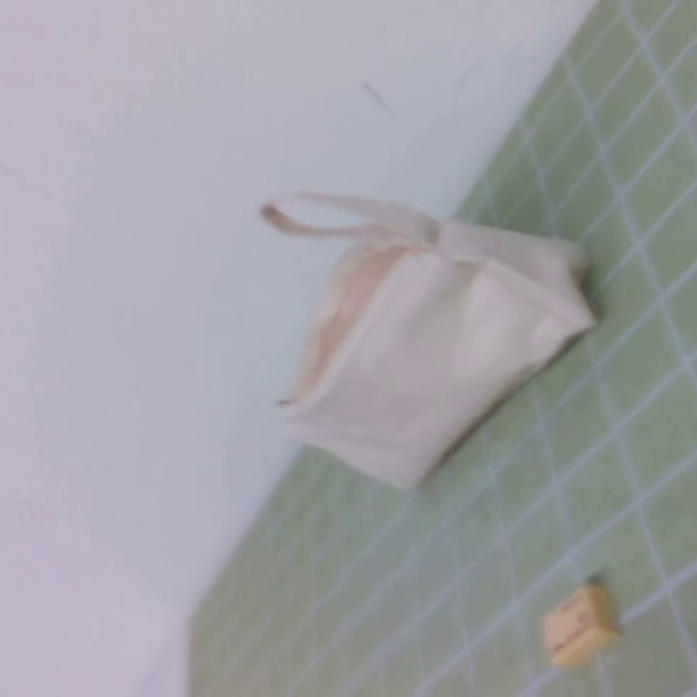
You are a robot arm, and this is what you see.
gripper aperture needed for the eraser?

The breadth of the eraser is about 0.028 m.

